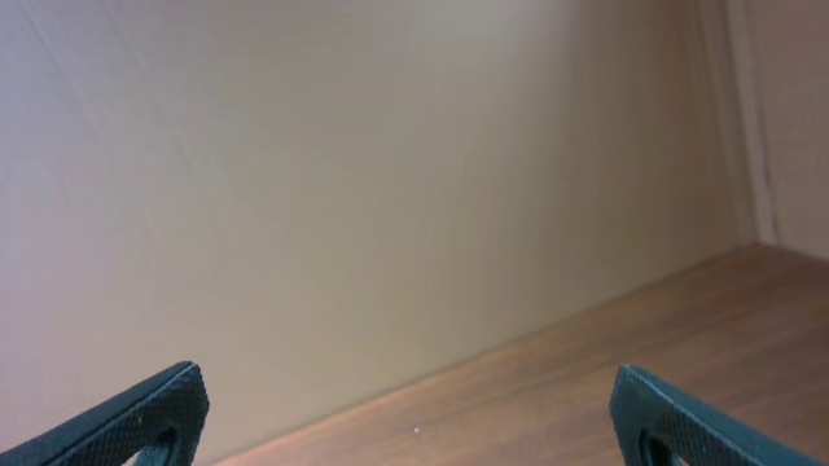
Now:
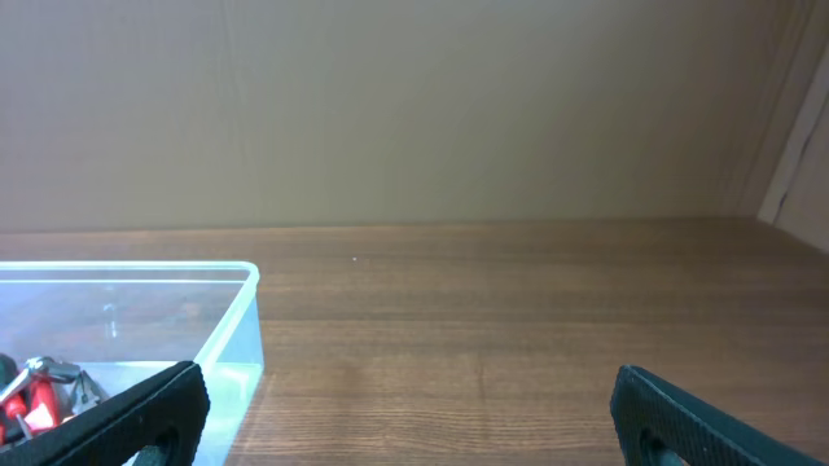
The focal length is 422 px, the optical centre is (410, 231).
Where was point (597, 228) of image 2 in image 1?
[618, 311]
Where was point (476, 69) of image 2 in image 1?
[455, 226]
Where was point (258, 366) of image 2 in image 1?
out of view
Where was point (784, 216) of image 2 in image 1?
[784, 238]
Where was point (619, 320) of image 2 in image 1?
hidden
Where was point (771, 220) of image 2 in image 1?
[774, 242]
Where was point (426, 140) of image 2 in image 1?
[438, 295]
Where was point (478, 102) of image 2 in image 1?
[469, 249]
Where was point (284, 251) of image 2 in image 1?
[354, 441]
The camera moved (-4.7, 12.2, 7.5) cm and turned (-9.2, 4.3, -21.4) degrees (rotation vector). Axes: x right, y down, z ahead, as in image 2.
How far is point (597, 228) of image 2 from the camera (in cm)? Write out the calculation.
In image 1: (618, 311)
Lens distortion: small
Without the rotation = (618, 311) rotated by (9.2, -4.3, 21.4) degrees = (547, 303)
Disparity in y = 303 - 228 = 75 px
Pixels from centre = 303 - 231 = 72 px
Depth = (focal length * move down - pixels from centre * move ahead) / disparity = (422 * 12.2 - 72 * 7.5) / 75 = (5148.4 - 540) / 75 = 4608.4 / 75 = 61.4 cm
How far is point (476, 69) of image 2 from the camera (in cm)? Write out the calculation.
In image 1: (455, 226)
Lens distortion: small
Without the rotation = (455, 226) rotated by (9.2, -4.3, 21.4) degrees = (435, 170)
Disparity in y = 170 - 69 = 101 px
Pixels from centre = 170 - 231 = -61 px
Depth = (focal length * move down - pixels from centre * move ahead) / disparity = (422 * 12.2 - (-61) * 7.5) / 101 = (5148.4 - (-457.5)) / 101 = 5605.9 / 101 = 55.5 cm
